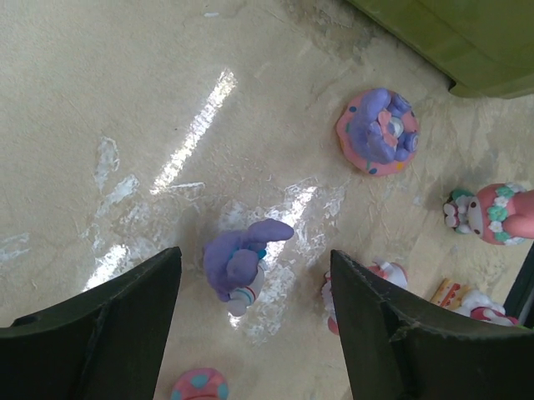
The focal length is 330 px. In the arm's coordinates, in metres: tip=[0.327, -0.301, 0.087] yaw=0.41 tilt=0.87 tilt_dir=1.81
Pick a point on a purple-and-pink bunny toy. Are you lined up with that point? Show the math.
Purple-and-pink bunny toy: at (232, 256)
Spot straight below the gripper: (253, 255)
Error right in the picture: about -0.008 m
Error up in the picture: about -0.002 m
Picture right, in the arm's axes = (cos(yaw), sin(yaw)) = (cos(0.41), sin(0.41)) = (0.917, 0.399)
Picture up, in the arm's axes = (-sin(yaw), cos(yaw)) = (-0.399, 0.917)
Move = error right * picture right + error up * picture up = -0.008 * (0.917, 0.399) + (-0.002) * (-0.399, 0.917) = (-0.007, -0.005) m
Goal = tip + move = (0.327, -0.301) + (-0.007, -0.005) = (0.320, -0.306) m
Distance to move = sqrt((-0.007)^2 + (-0.005)^2) = 0.009 m
Lined up (within 0.02 m)? 0.009 < 0.02, so yes
